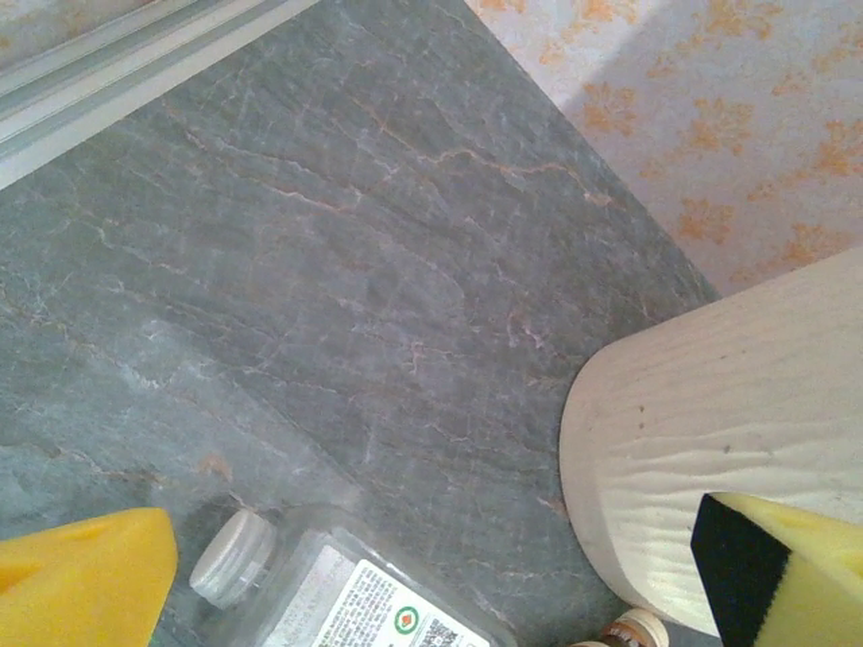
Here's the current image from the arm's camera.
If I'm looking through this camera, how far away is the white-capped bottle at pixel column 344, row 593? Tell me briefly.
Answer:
That's 9.5 inches.
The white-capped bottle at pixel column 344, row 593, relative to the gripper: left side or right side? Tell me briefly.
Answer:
My answer: left.
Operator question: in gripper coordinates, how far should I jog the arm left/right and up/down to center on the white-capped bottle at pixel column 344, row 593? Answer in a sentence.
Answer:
The gripper should go 1.6 inches to the left and 5.7 inches down.
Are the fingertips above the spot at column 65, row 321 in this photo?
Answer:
No.
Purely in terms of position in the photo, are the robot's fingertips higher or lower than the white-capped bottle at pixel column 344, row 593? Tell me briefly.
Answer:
In the photo, the robot's fingertips appear higher than the white-capped bottle at pixel column 344, row 593.
